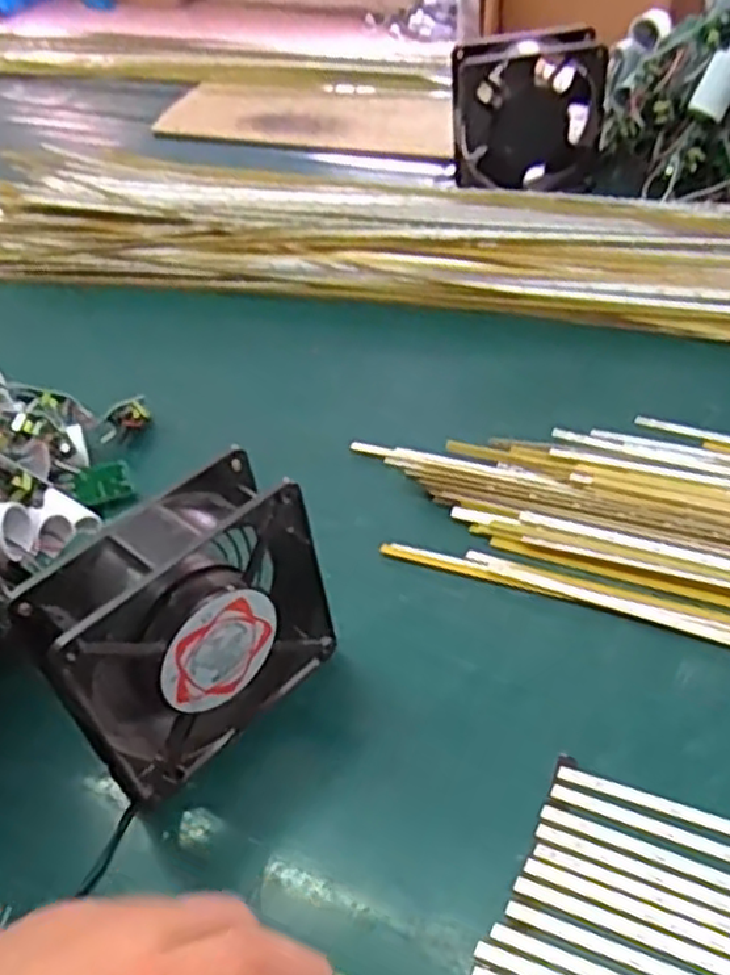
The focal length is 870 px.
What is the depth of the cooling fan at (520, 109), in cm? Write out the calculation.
Edge pixels: (541, 31), (541, 191)
Actual span: about 13.4 cm
Span in pixels = 191 - 31 = 160 px
Depth = focal length * actual span / span in pixels = 870 * 13.4 / 160 = 72.9 cm
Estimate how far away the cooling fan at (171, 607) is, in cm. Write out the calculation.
Edge pixels: (48, 683), (303, 498)
Actual span: about 13.9 cm
Span in pixels = sqrt((303 - 48)^2 + (683 - 498)^2) = 315 px
Depth = focal length * actual span / span in pixels = 870 * 13.9 / 315 = 38.4 cm
